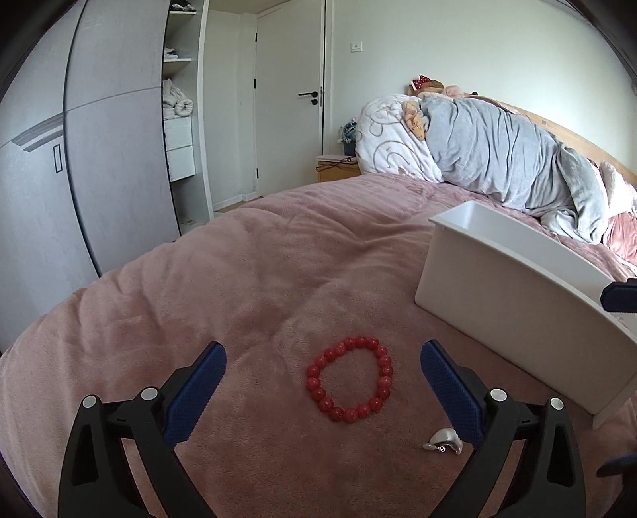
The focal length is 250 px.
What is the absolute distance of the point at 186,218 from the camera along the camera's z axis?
1636 mm

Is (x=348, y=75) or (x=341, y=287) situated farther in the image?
(x=348, y=75)

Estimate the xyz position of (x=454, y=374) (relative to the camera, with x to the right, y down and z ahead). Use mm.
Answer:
(50, 38, 77)

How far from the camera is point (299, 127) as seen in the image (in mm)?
1735

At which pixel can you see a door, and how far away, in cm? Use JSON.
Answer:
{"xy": [290, 104], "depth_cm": 166.4}

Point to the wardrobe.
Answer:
(80, 159)

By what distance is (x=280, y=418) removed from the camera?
0.451 ft

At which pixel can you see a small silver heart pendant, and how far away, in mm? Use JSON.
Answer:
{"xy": [445, 440], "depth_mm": 121}

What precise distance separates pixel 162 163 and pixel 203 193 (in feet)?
1.23

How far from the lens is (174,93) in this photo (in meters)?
1.02

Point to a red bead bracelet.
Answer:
(349, 383)

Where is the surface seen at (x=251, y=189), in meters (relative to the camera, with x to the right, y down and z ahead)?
(-0.724, -0.890, 2.374)

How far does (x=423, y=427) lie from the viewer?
0.444ft

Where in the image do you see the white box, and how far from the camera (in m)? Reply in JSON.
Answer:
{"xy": [513, 297], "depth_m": 0.157}

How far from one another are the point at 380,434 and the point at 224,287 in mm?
192

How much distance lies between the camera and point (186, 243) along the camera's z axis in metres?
0.28

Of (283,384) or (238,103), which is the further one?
(238,103)

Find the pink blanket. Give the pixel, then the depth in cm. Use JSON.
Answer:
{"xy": [254, 287], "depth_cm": 23.9}

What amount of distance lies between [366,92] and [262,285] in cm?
171.4

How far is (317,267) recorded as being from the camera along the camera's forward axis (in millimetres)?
272

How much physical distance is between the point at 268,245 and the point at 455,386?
0.26 m

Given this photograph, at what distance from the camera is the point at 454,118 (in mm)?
663
